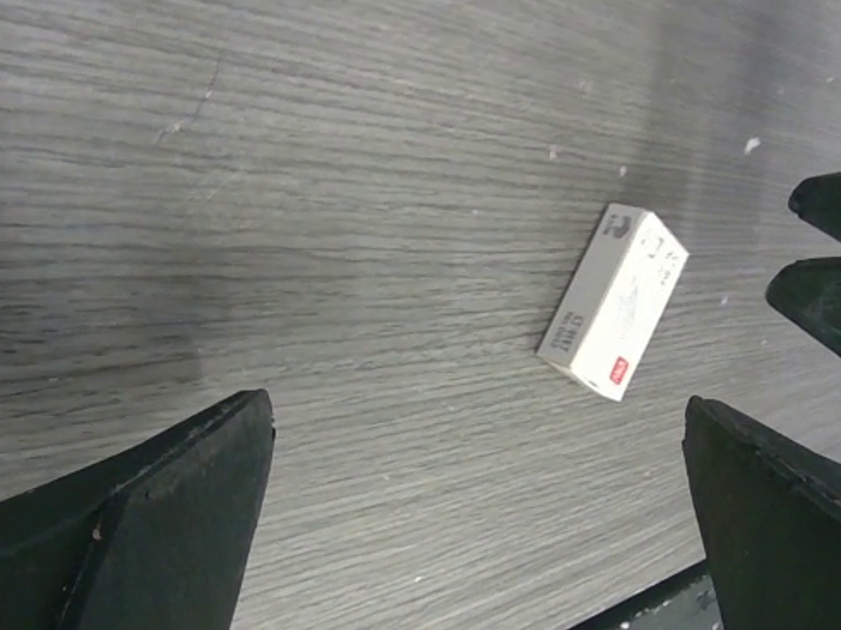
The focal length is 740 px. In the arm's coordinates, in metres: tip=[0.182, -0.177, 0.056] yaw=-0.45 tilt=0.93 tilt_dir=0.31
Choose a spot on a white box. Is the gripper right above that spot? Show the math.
White box: at (617, 298)
Where the gripper would land: (346, 355)
Offset right in the picture ~ 0.085 m
Offset up in the picture ~ 0.002 m
Picture right, in the arm's axes = (cos(yaw), sin(yaw)) = (cos(-0.45), sin(-0.45)) = (0.900, -0.435)
Picture up, in the arm's axes = (-sin(yaw), cos(yaw)) = (0.435, 0.900)
Move = offset right * picture right + offset up * picture up = 0.085 * (0.900, -0.435) + 0.002 * (0.435, 0.900) = (0.077, -0.035) m
New position = tip + move = (0.182, -0.177) + (0.077, -0.035) = (0.259, -0.212) m
Distance to move = sqrt(0.077**2 + (-0.035)**2) = 0.085 m
Lined up (within 0.02 m)? 0.085 >= 0.02, so no
